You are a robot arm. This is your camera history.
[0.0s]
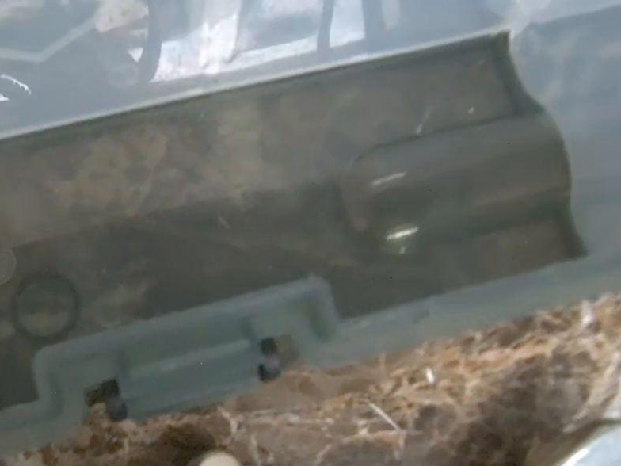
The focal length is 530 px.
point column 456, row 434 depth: 12.3 cm
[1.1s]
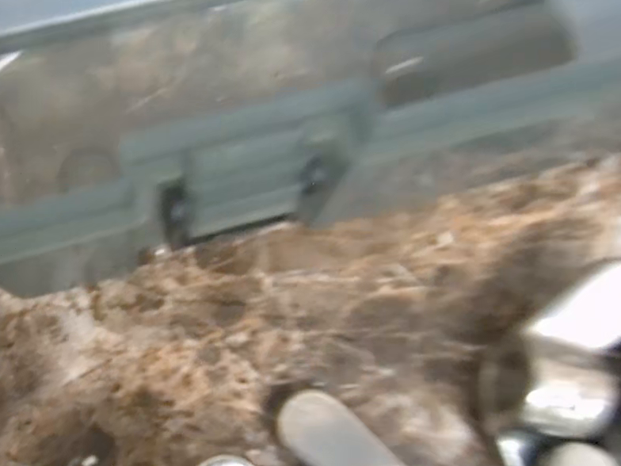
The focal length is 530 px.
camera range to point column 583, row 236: 15.1 cm
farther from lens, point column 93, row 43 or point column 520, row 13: point column 520, row 13
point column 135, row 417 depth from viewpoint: 10.9 cm
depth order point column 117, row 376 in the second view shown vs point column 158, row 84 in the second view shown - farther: point column 158, row 84 in the second view shown
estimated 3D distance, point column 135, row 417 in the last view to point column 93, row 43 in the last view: 8.6 cm
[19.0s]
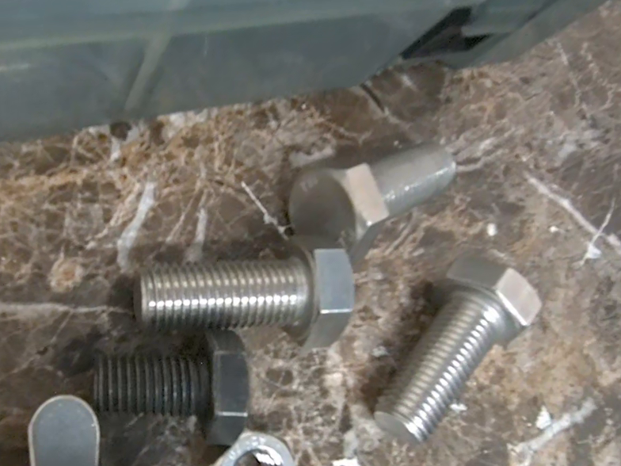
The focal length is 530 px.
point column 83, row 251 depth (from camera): 12.1 cm
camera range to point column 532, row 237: 20.8 cm
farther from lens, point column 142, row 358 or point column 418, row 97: point column 418, row 97
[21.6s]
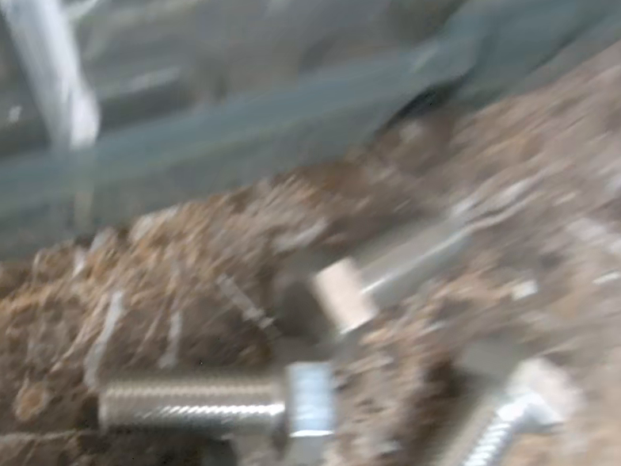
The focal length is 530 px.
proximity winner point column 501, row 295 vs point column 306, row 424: point column 306, row 424
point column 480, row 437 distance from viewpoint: 13.6 cm
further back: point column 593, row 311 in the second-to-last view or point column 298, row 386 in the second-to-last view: point column 593, row 311 in the second-to-last view
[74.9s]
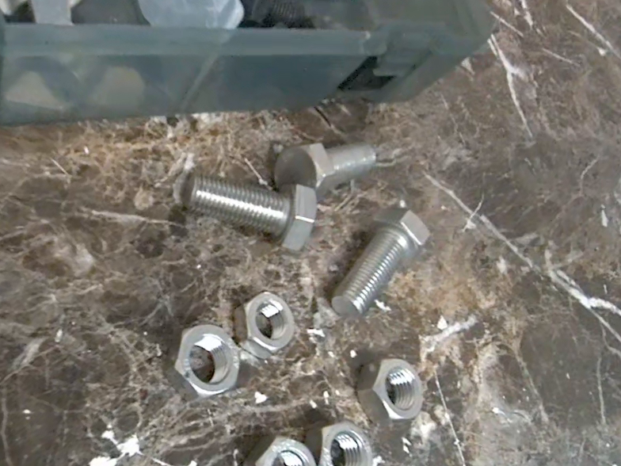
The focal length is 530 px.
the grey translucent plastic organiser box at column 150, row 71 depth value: 18.3 cm
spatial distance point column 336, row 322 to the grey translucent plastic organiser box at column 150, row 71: 12.3 cm
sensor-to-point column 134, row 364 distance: 17.6 cm
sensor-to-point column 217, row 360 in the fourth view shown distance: 13.0 cm
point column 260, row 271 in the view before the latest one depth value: 14.2 cm
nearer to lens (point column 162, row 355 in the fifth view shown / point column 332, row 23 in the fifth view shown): point column 162, row 355 in the fifth view shown
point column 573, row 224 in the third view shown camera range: 22.1 cm
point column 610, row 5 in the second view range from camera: 14.8 cm
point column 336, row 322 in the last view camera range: 23.9 cm
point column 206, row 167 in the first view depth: 12.4 cm
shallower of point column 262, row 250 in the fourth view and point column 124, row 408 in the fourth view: point column 124, row 408 in the fourth view
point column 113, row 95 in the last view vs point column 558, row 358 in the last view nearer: point column 113, row 95 in the last view
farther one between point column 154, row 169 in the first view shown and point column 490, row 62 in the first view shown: point column 490, row 62 in the first view shown
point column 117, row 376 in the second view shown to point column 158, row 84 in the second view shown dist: 6.8 cm
